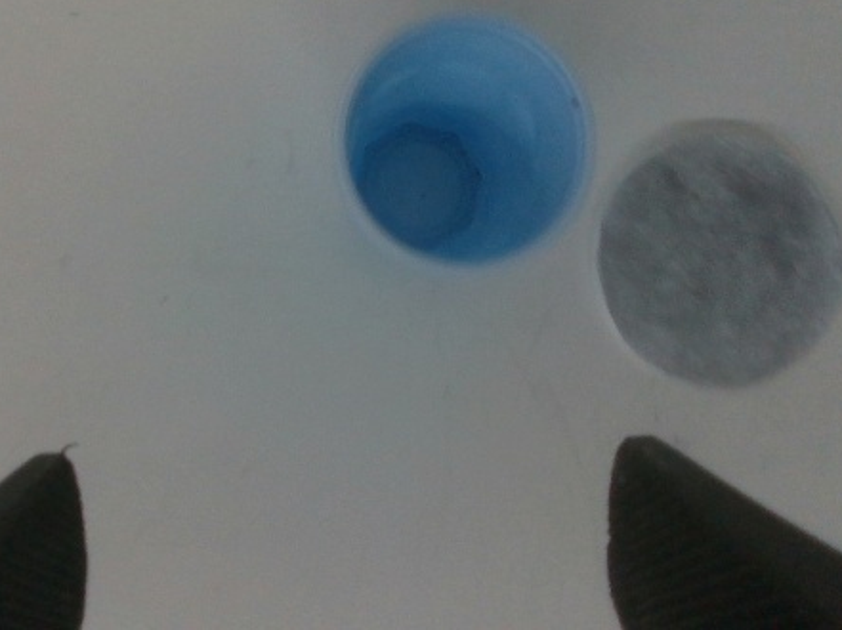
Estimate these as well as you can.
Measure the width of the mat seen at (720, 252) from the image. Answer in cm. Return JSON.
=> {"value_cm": 8.9}
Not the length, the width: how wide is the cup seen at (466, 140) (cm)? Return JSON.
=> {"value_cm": 7.0}
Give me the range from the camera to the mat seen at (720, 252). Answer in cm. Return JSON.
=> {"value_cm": 30.9}
